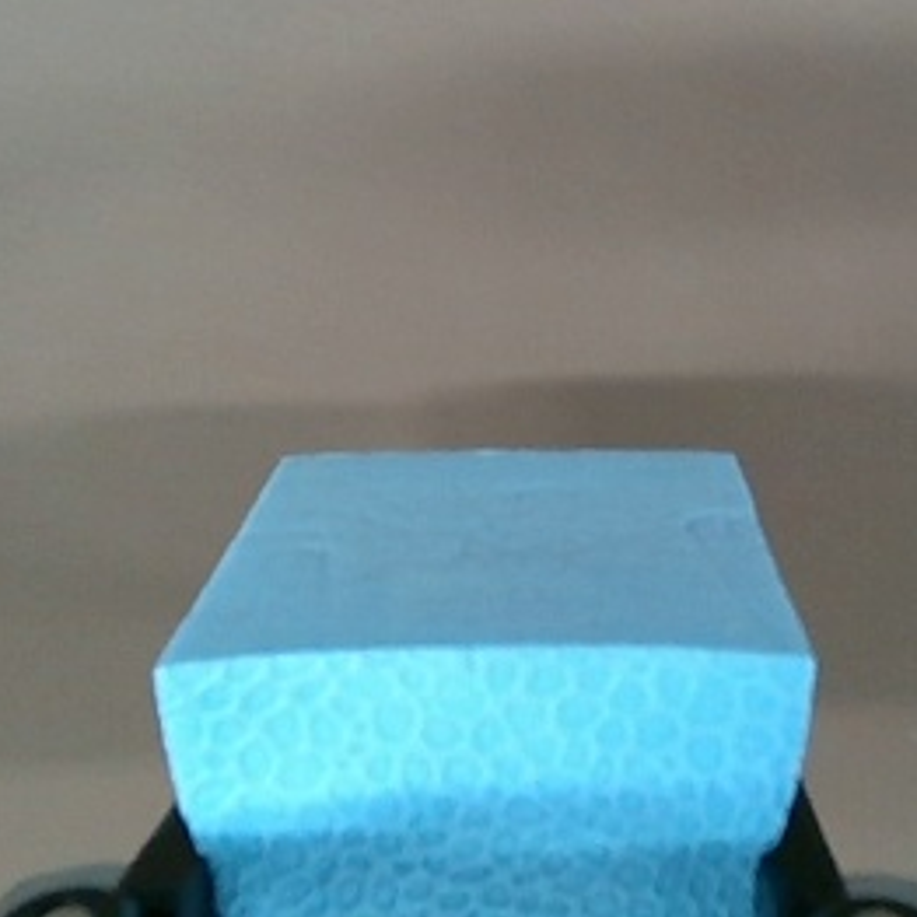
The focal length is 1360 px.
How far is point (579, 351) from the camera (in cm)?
23.5
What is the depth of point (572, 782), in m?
0.13
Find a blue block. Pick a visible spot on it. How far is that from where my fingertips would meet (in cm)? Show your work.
Where the fingertips would meet: pixel (514, 803), depth: about 16.4 cm
Blue block: pixel (491, 691), depth: about 12.5 cm
Ahead = object depth - fingertip depth = 12.5 - 16.4 = -3.9 cm
Right of the fingertips: about 0.0 cm
Down from the fingertips: about -2.5 cm
Total distance = sqrt(ahead^2 + right^2 + down^2) = sqrt((-3.9)^2 + 0.0^2 + (-2.5)^2) = 4.6 cm
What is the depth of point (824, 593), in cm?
25.0
